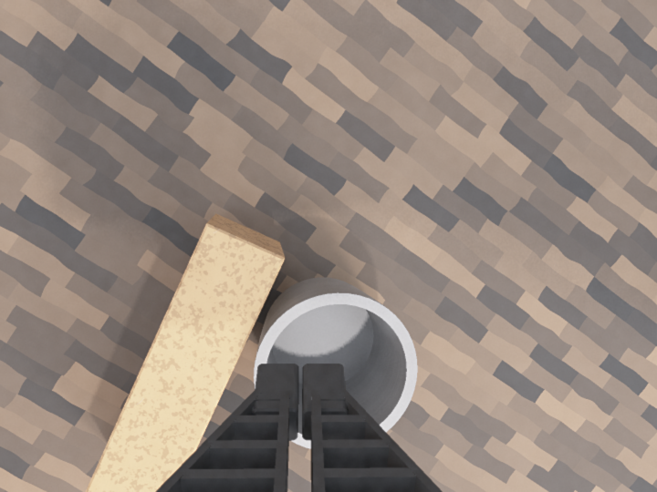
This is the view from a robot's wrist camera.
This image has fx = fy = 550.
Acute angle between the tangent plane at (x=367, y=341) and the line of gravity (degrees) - 89°
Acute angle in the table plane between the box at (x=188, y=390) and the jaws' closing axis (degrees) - 66°
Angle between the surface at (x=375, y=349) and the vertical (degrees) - 7°
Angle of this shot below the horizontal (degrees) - 79°
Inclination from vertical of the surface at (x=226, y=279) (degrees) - 90°
